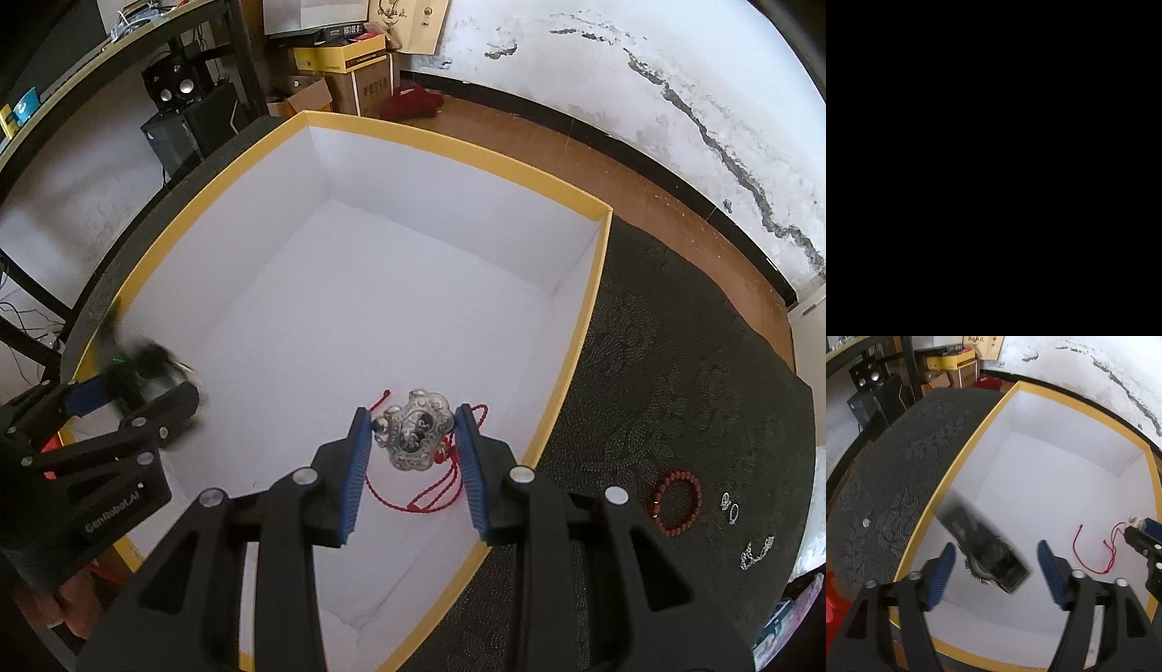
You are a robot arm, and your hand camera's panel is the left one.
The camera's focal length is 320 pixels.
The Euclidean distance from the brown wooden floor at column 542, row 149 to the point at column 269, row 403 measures 133cm.
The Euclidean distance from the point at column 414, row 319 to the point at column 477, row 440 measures 15cm.
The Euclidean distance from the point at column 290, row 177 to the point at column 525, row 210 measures 19cm.
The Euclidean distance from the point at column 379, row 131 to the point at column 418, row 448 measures 20cm.
